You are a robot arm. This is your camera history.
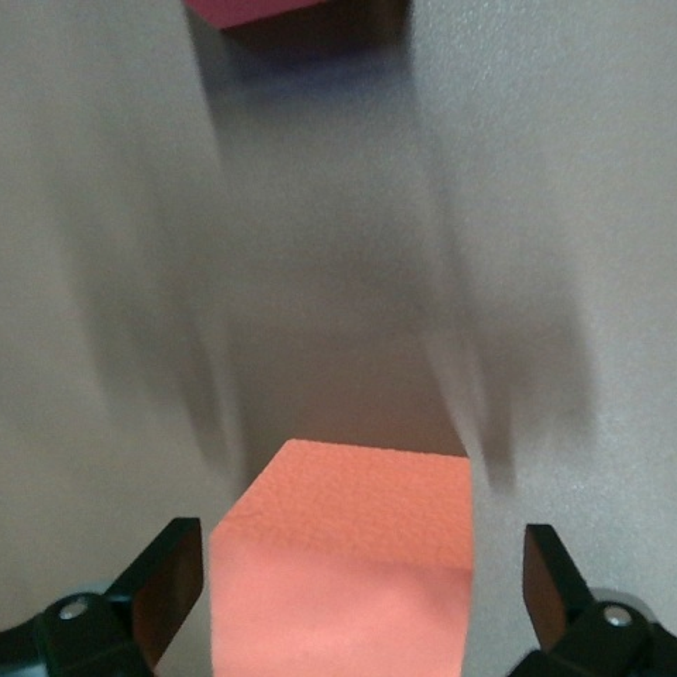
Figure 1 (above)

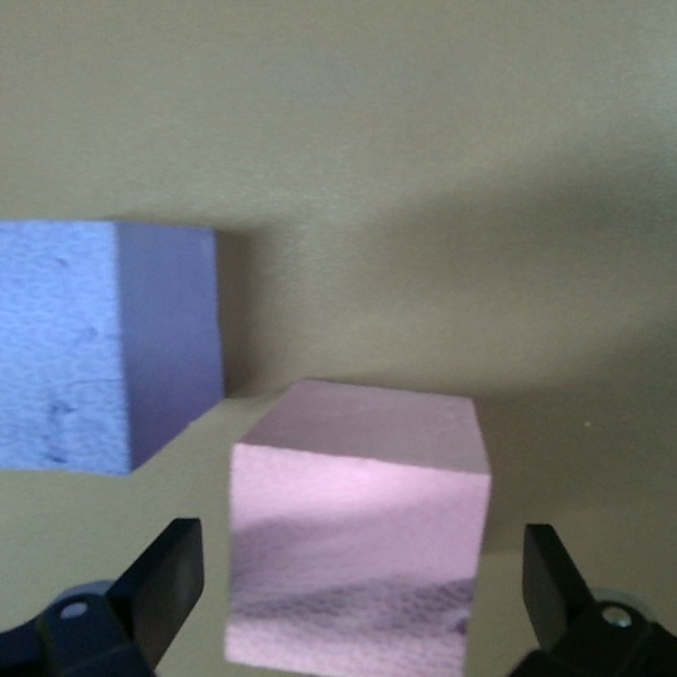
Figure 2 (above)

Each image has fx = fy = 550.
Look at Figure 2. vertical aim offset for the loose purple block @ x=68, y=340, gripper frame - 2.6 in up
